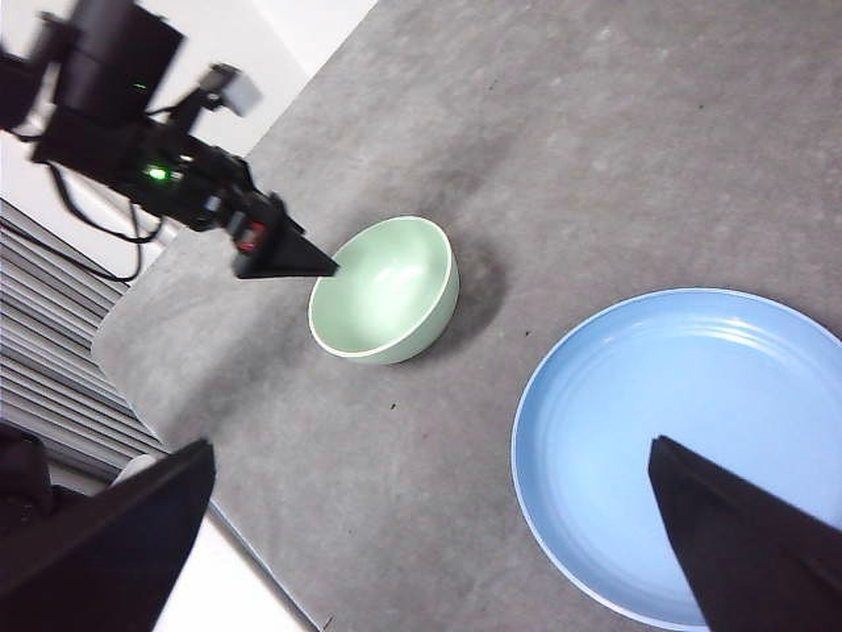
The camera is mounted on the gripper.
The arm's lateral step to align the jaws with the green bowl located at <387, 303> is 1.6 inches to the left.
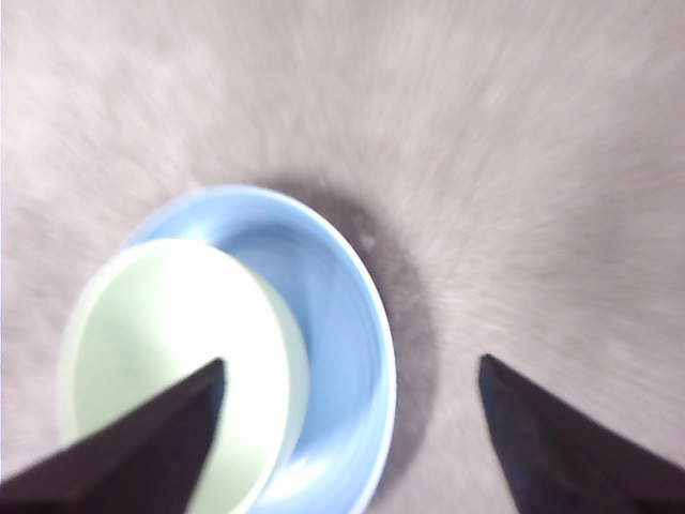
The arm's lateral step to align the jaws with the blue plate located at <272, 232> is 1.8 inches to the left.
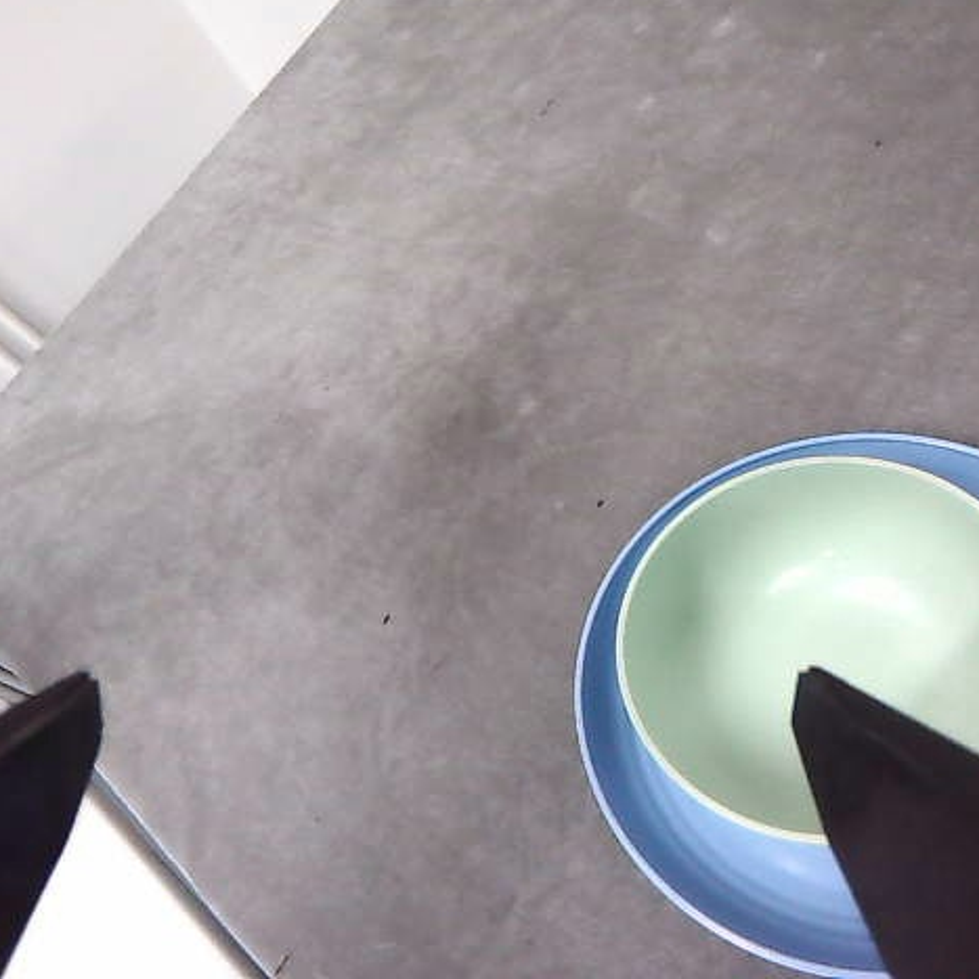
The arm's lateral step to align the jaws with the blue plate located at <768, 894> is 4.3 inches to the right.
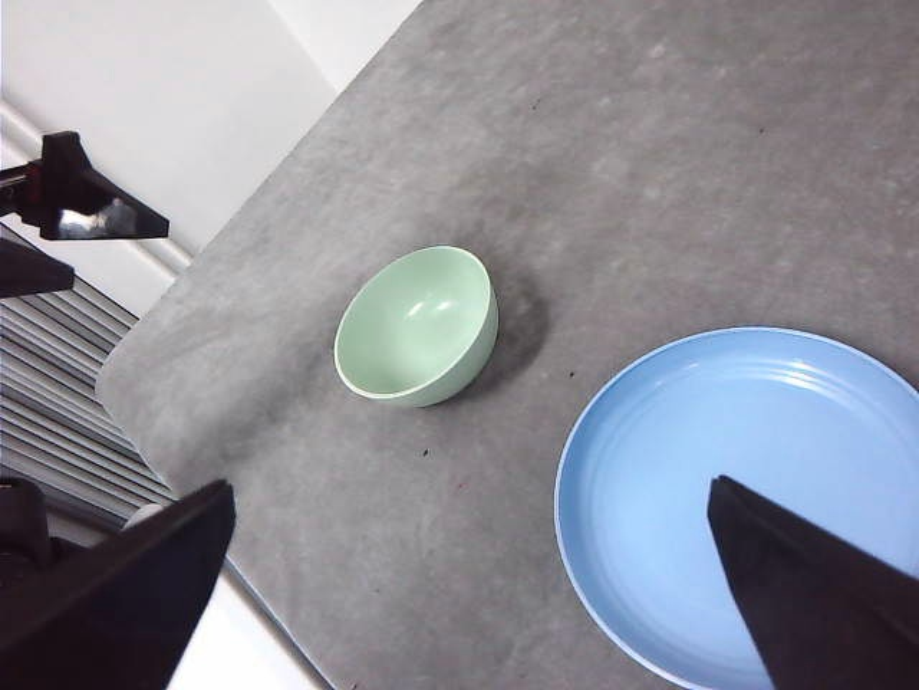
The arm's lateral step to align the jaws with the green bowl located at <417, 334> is 1.8 inches to the left.
